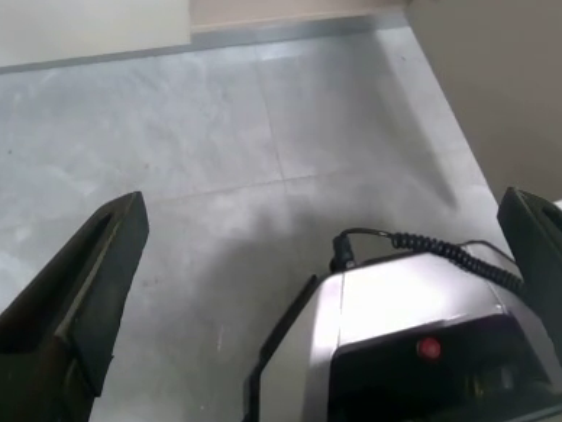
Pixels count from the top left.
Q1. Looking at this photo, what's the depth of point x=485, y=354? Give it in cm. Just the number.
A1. 59.2

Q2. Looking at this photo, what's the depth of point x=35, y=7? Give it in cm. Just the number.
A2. 61.3

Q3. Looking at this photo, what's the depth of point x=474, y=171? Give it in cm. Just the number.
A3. 93.0

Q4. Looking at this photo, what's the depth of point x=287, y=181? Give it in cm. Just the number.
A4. 86.3

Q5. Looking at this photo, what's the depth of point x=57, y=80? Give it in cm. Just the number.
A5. 82.7

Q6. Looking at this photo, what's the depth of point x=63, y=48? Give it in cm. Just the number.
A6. 70.2

